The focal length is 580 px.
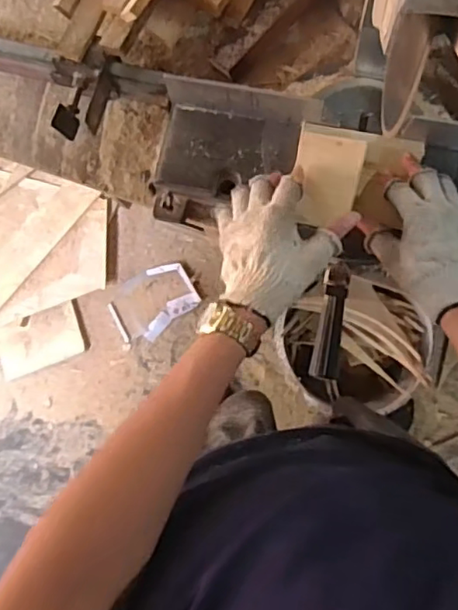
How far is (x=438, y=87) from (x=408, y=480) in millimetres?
485

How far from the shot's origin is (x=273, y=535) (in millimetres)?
407

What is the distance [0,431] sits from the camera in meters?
1.433

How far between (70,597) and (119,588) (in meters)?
0.033

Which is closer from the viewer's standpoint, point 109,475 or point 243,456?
point 109,475

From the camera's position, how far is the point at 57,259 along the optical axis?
139.7 cm

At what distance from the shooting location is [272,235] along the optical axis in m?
0.532

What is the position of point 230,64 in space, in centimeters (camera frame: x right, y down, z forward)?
(0.1, -29.0, 66.3)

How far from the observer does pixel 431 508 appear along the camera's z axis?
41.6cm

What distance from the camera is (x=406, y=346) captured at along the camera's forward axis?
1088 mm

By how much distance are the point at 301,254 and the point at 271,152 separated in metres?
0.160

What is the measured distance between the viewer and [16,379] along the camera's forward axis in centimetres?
143.1

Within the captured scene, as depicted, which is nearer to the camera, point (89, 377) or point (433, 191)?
point (433, 191)

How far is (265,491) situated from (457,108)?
514mm

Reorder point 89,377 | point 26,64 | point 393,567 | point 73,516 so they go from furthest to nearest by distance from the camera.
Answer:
point 89,377 → point 26,64 → point 73,516 → point 393,567

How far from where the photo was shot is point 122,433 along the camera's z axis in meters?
0.464

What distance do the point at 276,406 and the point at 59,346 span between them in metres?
0.517

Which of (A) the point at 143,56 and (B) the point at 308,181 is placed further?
(A) the point at 143,56

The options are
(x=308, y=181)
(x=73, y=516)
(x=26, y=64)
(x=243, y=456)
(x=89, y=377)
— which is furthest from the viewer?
(x=89, y=377)

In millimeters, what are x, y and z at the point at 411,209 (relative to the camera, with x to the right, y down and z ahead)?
(180, -94, 550)

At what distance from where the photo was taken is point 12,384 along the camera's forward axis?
1.431 meters

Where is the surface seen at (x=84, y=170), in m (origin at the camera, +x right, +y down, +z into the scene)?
(-0.173, -0.166, 0.705)

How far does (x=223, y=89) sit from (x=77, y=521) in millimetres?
409
